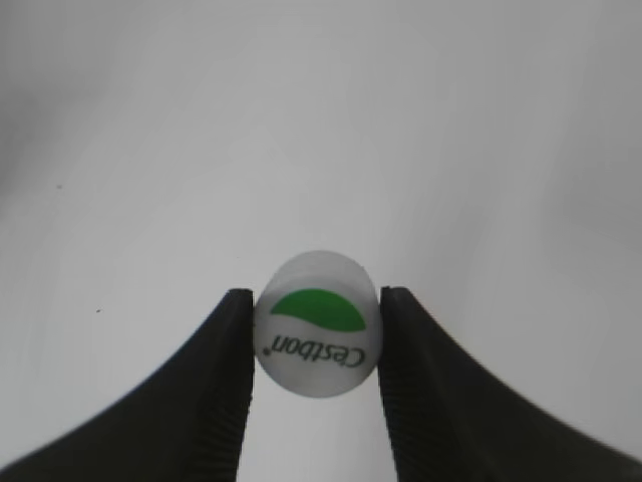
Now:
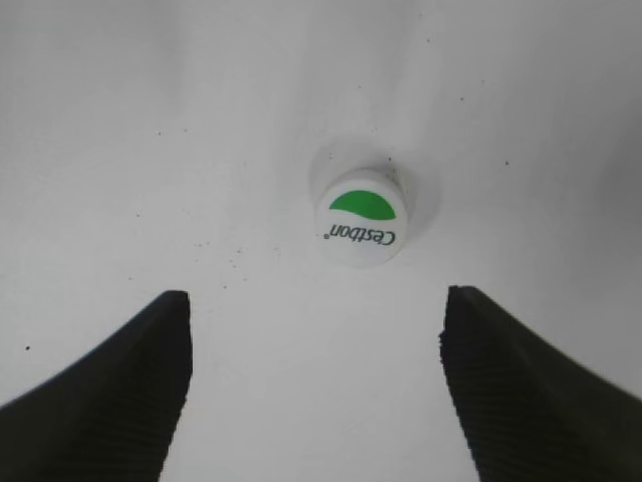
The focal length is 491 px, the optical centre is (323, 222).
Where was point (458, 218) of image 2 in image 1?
[375, 212]
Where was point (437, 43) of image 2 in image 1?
[360, 129]
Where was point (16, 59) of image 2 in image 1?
[143, 130]
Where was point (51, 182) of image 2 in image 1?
[152, 197]
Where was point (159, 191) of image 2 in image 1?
[216, 201]
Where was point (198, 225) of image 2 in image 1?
[236, 220]
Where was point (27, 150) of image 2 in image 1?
[140, 178]
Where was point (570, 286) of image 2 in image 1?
[430, 246]
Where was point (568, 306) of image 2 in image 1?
[431, 257]
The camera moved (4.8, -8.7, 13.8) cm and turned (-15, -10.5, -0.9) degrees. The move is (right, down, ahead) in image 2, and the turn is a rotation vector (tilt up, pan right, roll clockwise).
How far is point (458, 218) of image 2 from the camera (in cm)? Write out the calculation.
In image 1: (375, 212)
Lens distortion: small
Corrected for the turn = (375, 212) rotated by (15, 10.5, 0.9) degrees = (475, 78)
Shift in y = 78 - 218 = -140 px
Pixels from centre = 78 - 222 = -144 px
Depth = (focal length * move down - pixels from centre * move ahead) / shift = (491 * (-8.7) - (-144) * 13.8) / (-140) = (-4271.7 - (-1987.2)) / (-140) = -2284.5 / (-140) = 16.3 cm
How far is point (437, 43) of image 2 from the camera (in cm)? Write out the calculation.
In image 1: (360, 129)
Lens distortion: small
Corrected for the turn = (360, 129) rotated by (15, 10.5, 0.9) degrees = (464, -19)
Shift in y = -19 - 43 = -62 px
Pixels from centre = -19 - 222 = -241 px
Depth = (focal length * move down - pixels from centre * move ahead) / shift = (491 * (-8.7) - (-241) * 13.8) / (-62) = (-4271.7 - (-3325.8)) / (-62) = -945.9 / (-62) = 15.3 cm
